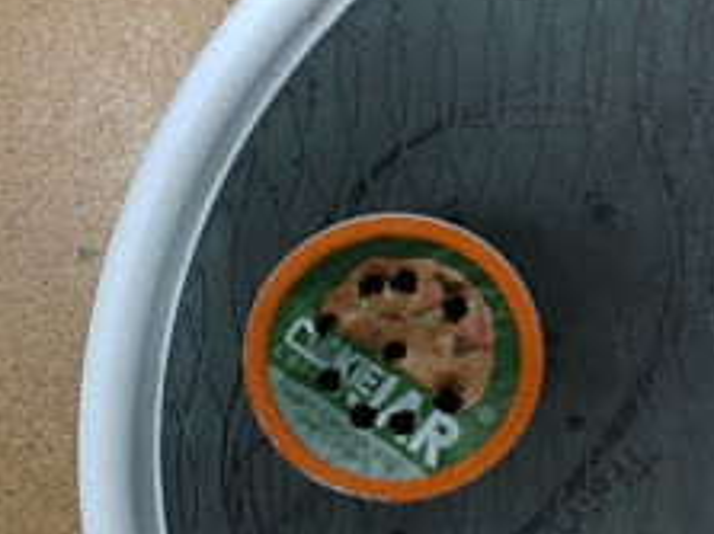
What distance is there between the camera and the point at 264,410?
16.6 cm

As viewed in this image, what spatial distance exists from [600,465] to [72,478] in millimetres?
259

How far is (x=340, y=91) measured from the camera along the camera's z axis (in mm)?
203

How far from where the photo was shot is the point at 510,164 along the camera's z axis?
204mm

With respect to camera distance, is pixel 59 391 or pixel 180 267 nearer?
pixel 180 267

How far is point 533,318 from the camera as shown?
0.538 feet

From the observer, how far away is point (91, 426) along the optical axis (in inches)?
8.02

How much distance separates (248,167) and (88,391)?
57 mm

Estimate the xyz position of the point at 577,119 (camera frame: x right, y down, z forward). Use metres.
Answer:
(0.045, -0.030, 0.202)

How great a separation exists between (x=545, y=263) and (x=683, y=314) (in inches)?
1.21

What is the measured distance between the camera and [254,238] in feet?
0.682

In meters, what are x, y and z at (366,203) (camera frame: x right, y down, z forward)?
(0.002, -0.013, 0.206)

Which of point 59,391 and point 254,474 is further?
point 59,391

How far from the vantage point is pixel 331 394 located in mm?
169

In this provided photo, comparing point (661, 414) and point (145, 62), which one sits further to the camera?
point (145, 62)

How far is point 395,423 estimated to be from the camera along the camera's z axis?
17.0cm

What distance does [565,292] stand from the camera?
0.682 ft

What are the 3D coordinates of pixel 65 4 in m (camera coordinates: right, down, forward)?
(-0.110, -0.099, 0.376)

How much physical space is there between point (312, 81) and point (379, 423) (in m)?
0.074

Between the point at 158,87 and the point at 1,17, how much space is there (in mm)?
65

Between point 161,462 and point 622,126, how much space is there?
12.1 centimetres
